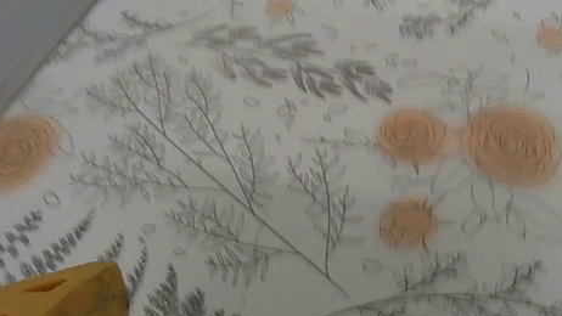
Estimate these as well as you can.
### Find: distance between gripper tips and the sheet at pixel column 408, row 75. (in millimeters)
Roughly 142 millimeters.

